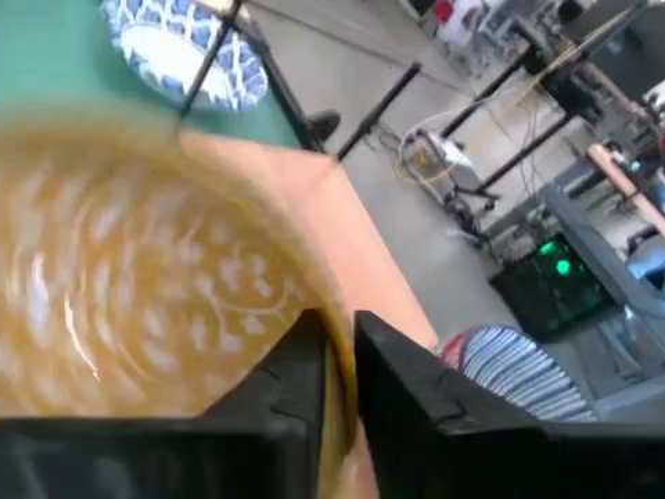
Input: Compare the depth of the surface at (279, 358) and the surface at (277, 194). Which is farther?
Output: The surface at (277, 194)
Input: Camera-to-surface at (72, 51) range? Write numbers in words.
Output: Forty-two centimetres
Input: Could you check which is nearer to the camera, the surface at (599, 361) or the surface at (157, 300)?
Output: The surface at (157, 300)
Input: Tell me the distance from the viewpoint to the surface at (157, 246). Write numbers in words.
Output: Thirteen centimetres
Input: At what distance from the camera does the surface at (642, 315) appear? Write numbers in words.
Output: Two hundred forty-nine centimetres
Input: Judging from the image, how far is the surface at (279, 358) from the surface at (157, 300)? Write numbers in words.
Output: Seven centimetres
